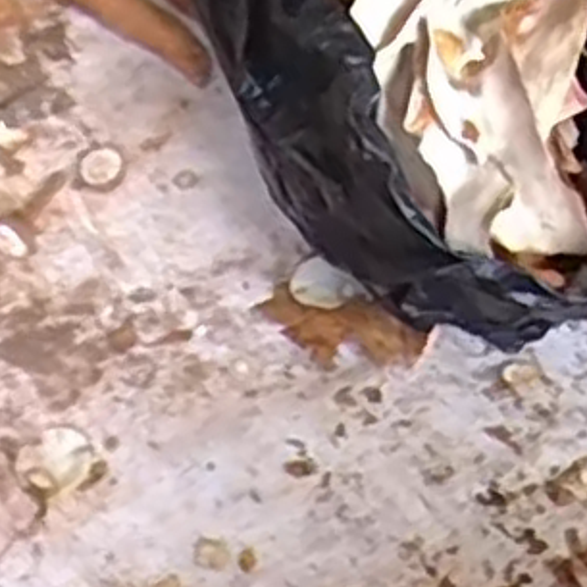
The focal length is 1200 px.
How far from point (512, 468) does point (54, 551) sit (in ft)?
0.62

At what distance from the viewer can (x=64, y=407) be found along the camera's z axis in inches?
20.28

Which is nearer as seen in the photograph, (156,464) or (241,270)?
(156,464)

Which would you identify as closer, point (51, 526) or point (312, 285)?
point (51, 526)

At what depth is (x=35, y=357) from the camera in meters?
0.53

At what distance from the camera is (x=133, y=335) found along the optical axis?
53.8cm

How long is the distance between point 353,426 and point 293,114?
134 millimetres

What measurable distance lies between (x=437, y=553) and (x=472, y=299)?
0.10 m

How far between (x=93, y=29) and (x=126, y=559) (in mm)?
294

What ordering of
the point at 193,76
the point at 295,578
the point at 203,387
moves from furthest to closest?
the point at 193,76 → the point at 203,387 → the point at 295,578

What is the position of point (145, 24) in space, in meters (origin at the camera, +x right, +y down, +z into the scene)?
(-0.076, -0.139, 0.623)

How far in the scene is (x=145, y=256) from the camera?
56.0 cm

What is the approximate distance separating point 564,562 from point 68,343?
23.4cm

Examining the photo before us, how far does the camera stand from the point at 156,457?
50.1 centimetres

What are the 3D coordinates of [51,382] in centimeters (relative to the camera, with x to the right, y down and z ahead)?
(-10.5, 3.9, 52.3)

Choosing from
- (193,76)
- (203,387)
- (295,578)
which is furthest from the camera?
(193,76)

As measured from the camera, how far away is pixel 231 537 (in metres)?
0.48

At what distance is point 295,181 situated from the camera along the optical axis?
0.50 meters

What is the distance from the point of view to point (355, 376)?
521mm

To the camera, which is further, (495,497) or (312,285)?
(312,285)

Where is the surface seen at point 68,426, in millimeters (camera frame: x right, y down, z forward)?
(-95, 56, 509)

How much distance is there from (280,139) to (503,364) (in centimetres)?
13.7

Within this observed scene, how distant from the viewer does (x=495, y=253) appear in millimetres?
465
